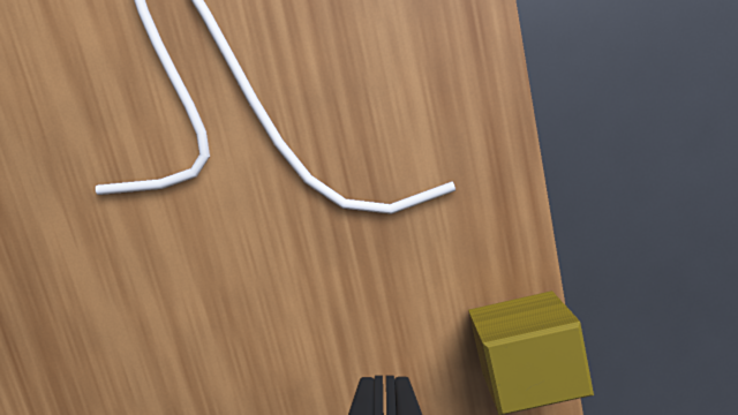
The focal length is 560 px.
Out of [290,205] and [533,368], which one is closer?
[533,368]

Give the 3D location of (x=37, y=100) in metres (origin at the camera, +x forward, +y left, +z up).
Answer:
(0.223, 0.132, 0.042)

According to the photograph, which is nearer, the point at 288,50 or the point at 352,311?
the point at 288,50

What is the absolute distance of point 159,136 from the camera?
0.739 ft

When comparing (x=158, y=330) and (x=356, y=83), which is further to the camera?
(x=158, y=330)

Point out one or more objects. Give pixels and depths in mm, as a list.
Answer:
- block (531, 353): 203 mm

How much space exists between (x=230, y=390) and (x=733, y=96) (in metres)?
0.24

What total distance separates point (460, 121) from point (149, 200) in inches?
5.14

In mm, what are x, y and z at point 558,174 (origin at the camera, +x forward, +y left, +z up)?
(227, -77, 13)

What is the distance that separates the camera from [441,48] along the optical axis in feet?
0.71

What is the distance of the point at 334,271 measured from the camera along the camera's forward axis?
235 millimetres

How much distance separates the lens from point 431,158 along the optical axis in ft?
0.74

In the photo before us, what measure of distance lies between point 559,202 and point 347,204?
3.41 inches

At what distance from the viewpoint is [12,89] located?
22.3 cm

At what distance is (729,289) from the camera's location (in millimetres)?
235

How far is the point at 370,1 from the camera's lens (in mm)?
214

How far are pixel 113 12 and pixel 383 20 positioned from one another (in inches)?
4.09

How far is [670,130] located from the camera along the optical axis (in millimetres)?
223
